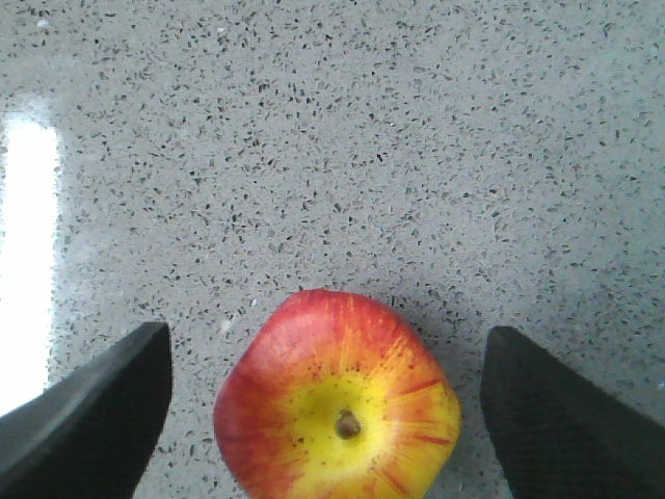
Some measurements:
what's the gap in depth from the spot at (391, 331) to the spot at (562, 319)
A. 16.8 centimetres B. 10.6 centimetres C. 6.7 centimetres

C

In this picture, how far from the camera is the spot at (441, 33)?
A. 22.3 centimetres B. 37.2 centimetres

A

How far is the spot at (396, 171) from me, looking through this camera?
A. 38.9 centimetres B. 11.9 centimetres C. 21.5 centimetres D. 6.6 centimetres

C

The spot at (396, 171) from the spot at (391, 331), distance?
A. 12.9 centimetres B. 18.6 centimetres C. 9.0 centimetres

C

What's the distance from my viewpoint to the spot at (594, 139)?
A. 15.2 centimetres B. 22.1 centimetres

B

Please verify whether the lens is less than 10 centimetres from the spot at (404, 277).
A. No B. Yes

A

